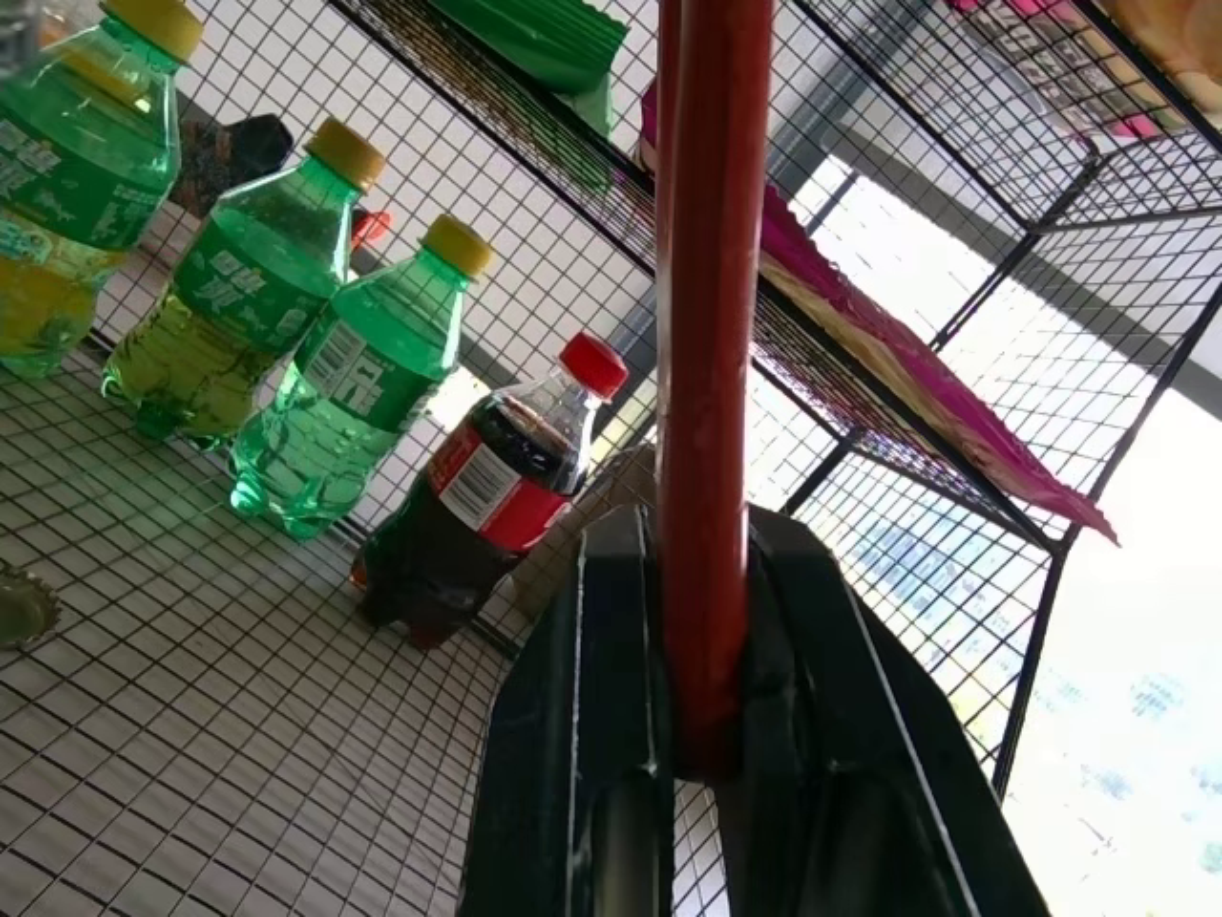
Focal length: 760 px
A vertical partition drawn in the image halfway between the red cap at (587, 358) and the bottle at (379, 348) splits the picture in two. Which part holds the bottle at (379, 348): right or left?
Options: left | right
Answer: left
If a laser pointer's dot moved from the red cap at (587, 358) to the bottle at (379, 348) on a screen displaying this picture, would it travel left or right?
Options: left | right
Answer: left
